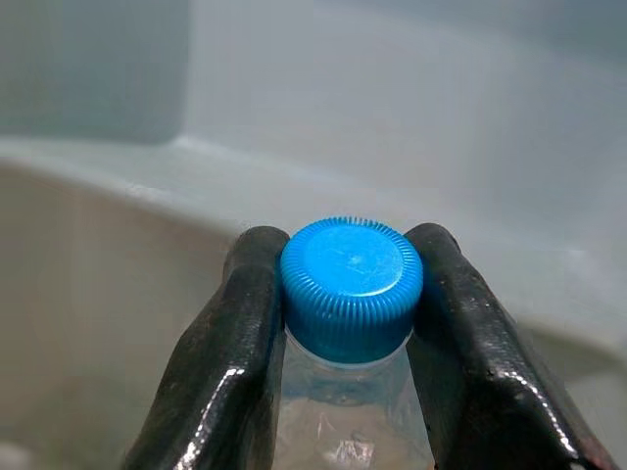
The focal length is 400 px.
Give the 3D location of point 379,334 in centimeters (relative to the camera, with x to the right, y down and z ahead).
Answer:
(1.3, 2.0, 7.4)

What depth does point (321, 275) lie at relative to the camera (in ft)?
0.250

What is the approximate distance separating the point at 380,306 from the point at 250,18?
7.18 inches

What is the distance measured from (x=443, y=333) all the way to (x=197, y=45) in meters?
0.202

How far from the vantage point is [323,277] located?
0.249 ft

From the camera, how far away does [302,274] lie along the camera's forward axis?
0.076 meters

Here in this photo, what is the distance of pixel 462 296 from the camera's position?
68 mm

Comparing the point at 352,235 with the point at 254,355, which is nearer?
the point at 254,355

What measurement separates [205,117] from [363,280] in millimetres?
173

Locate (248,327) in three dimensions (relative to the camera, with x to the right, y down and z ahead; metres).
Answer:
(-0.010, 0.015, 0.062)

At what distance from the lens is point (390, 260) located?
3.15 inches

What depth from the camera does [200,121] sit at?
0.217m

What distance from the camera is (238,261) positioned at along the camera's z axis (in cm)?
7.8

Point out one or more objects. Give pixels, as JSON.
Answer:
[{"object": "clear plastic bottle", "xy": [344, 412]}]

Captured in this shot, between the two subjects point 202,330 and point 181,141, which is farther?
point 181,141

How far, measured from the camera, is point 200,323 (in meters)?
0.064

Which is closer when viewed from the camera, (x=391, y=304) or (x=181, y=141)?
(x=391, y=304)

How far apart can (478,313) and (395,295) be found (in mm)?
15
